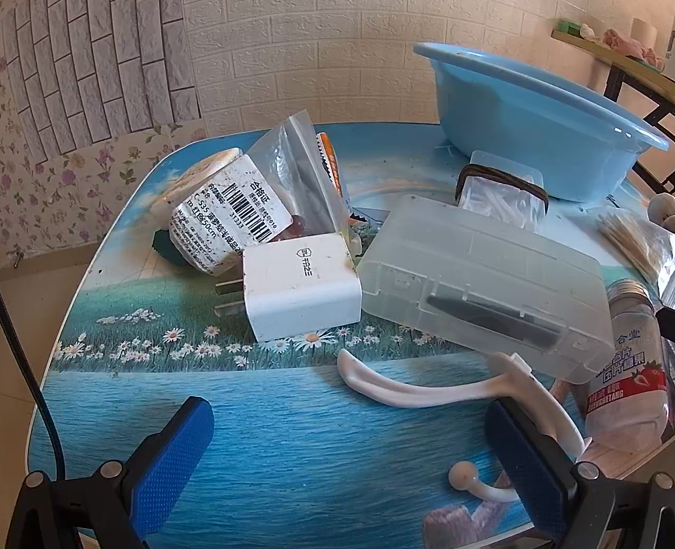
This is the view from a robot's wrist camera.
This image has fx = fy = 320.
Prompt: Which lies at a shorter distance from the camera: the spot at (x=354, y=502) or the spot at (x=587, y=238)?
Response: The spot at (x=354, y=502)

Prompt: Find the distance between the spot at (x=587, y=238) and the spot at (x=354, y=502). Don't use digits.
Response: Twenty-three centimetres

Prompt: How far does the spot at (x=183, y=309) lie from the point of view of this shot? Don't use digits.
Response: Fifteen centimetres

